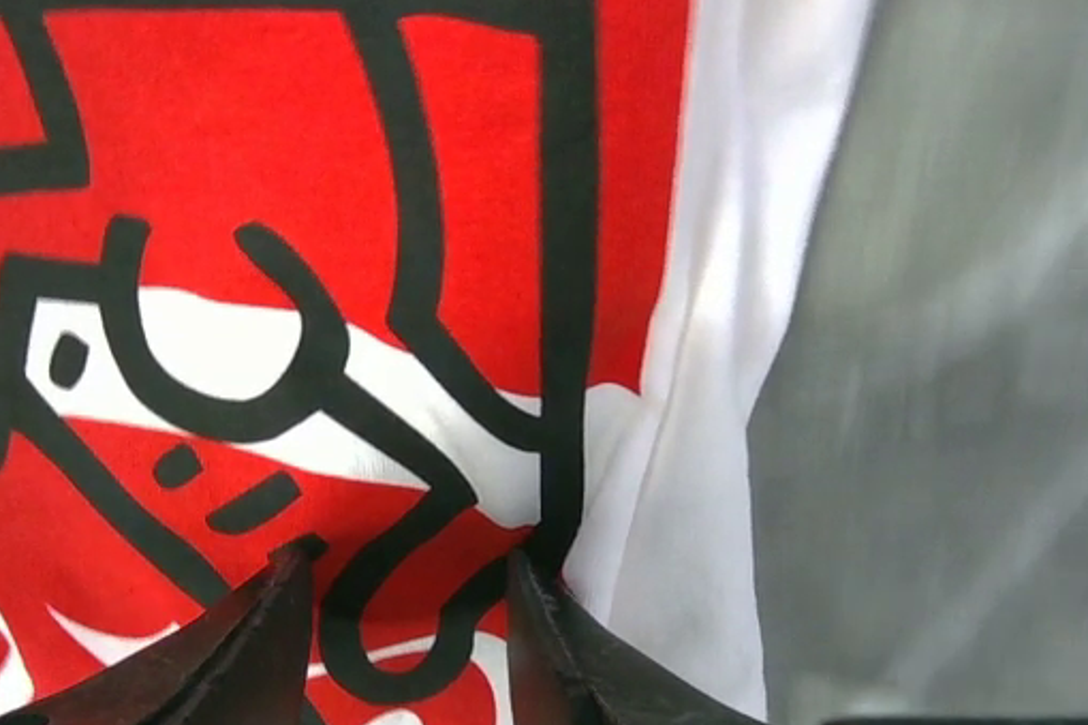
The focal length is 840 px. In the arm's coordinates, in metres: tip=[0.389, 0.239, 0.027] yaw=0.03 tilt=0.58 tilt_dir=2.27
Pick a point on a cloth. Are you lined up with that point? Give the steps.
Cloth: pixel (392, 266)
Going straight down, the gripper lands at: (406, 574)
Gap right in the picture ≈ 0.002 m
Gap up in the picture ≈ 0.055 m
Picture right, in the arm's axes = (cos(yaw), sin(yaw)) = (cos(0.03), sin(0.03)) = (1.000, 0.030)
Picture up, in the arm's axes = (-sin(yaw), cos(yaw)) = (-0.030, 1.000)
Move = gap right × picture right + gap up × picture up = 0.002 × (1.000, 0.030) + 0.055 × (-0.030, 1.000) = (0.000, 0.055) m
Target = tip + move = (0.389, 0.239) + (0.000, 0.055) = (0.389, 0.294) m
Distance to move = √(0.000² + 0.055²) = 0.055 m
Lined up (within 0.02 m)? 0.055 ≥ 0.02, so no
